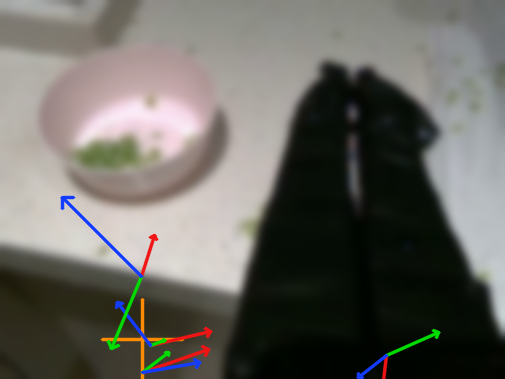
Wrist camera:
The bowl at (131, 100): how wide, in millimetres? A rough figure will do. 118
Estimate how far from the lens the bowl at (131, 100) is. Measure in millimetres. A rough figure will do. 414
